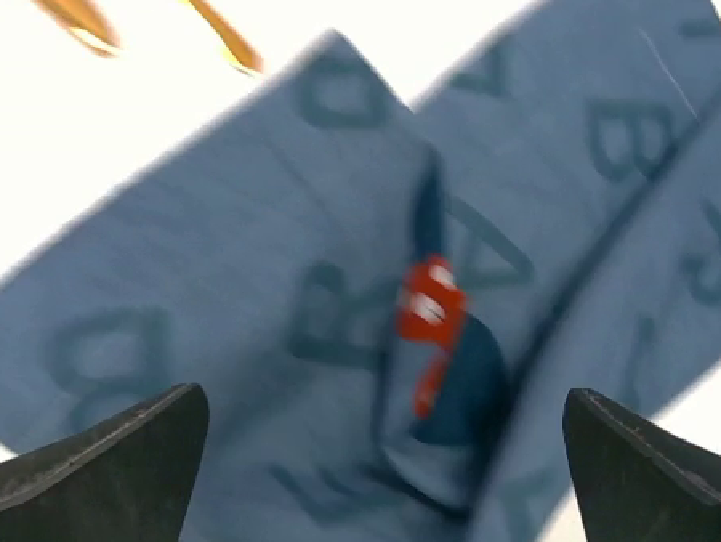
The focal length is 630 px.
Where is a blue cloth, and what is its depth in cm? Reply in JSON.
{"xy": [630, 196], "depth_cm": 34.5}
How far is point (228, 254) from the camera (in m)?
0.28
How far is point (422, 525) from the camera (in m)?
0.30
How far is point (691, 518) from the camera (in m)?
0.08
